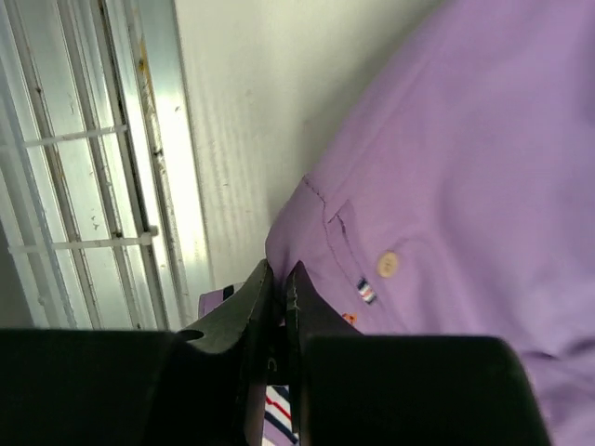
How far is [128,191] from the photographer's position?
234 mm

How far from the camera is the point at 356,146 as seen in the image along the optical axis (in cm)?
17.7

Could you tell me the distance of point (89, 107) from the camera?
21.8cm

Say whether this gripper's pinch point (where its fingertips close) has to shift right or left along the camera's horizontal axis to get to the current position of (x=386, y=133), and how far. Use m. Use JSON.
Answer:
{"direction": "right", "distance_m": 0.051}

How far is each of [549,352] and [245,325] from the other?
0.220 meters

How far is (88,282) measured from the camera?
9.97 inches

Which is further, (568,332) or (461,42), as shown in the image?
(568,332)

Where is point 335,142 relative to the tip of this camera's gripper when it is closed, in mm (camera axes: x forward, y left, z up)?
(28, -24, 58)

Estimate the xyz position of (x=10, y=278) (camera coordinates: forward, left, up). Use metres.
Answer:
(0.252, 0.201, -0.035)

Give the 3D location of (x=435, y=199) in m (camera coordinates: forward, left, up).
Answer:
(0.192, -0.073, 0.015)

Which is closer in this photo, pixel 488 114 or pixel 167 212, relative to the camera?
pixel 488 114

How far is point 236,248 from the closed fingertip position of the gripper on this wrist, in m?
0.100

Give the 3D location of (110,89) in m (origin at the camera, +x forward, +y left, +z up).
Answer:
(0.216, 0.112, 0.083)

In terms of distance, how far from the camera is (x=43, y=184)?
0.765 ft

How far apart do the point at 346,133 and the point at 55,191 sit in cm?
19.2

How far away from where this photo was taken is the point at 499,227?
0.195 metres

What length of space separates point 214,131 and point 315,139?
0.062 metres

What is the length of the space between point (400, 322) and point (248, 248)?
0.107m

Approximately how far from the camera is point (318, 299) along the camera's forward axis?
0.330 feet

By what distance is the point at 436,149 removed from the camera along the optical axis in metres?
0.185

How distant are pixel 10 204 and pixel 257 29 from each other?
195 millimetres

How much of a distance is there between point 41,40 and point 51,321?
0.616ft

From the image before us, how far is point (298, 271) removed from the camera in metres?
0.127

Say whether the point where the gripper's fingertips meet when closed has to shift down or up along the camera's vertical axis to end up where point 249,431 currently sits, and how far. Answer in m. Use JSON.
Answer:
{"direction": "down", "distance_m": 0.033}

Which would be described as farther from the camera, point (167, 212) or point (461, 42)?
point (167, 212)
